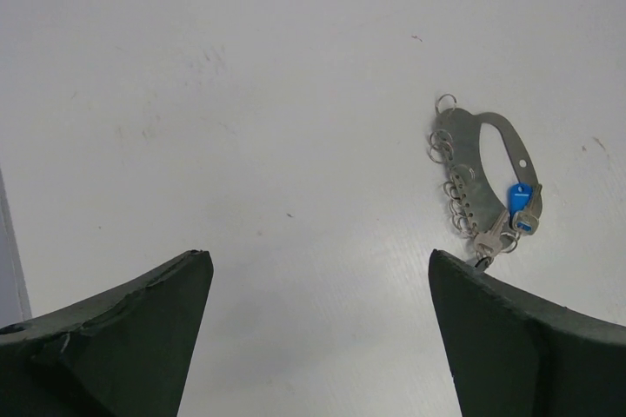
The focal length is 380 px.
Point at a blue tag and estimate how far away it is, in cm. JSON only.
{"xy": [520, 191], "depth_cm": 36.3}
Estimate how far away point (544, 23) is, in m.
0.380
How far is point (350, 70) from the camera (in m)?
0.397
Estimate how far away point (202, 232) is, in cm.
39.5
